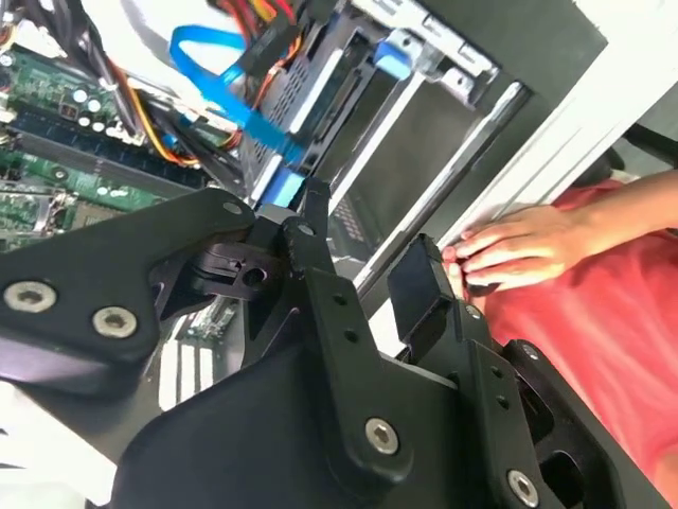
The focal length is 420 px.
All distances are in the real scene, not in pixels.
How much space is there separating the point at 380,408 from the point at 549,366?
0.067 meters

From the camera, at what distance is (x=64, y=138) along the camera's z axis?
287 mm

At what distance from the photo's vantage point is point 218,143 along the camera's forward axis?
29.1 centimetres

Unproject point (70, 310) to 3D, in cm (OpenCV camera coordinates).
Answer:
(-3.9, 0.8, 6.1)

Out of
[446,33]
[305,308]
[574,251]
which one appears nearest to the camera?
[305,308]

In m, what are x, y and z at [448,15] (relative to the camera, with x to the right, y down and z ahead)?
(0.044, -0.094, 0.166)

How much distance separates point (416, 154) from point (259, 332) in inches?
8.13

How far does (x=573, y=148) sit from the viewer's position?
47.0cm

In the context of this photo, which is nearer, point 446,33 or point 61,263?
point 61,263

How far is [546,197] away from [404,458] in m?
0.524

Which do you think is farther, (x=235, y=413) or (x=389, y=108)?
(x=389, y=108)

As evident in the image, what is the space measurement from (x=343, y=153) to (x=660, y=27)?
386mm

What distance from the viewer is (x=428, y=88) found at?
0.285m

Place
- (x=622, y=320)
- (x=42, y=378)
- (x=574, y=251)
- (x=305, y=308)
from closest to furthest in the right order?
(x=42, y=378), (x=305, y=308), (x=574, y=251), (x=622, y=320)

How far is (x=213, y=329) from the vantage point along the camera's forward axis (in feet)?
1.597

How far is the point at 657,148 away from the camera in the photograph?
2.531ft

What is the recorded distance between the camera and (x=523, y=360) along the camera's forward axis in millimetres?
112

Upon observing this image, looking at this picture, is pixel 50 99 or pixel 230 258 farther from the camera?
pixel 50 99

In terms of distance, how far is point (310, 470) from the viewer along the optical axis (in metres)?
0.061

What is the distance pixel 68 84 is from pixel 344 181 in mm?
212

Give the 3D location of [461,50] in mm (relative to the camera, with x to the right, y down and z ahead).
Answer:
(54, -88, 182)

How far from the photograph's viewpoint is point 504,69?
0.189 m

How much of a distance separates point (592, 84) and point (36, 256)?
49.4cm
